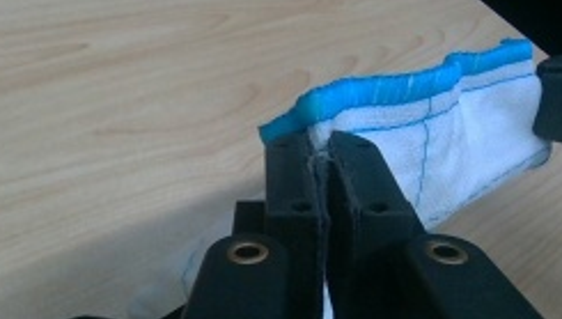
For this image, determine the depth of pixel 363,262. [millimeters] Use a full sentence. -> Pixel 363,262 is at a depth of 78 millimeters.
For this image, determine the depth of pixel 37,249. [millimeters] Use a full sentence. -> Pixel 37,249 is at a depth of 186 millimeters.
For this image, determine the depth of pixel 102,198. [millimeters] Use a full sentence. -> Pixel 102,198 is at a depth of 209 millimeters.
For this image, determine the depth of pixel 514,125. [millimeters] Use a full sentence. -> Pixel 514,125 is at a depth of 164 millimeters.
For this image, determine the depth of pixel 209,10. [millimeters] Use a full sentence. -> Pixel 209,10 is at a depth of 324 millimeters.
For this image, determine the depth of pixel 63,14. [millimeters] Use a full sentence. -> Pixel 63,14 is at a depth of 273 millimeters.
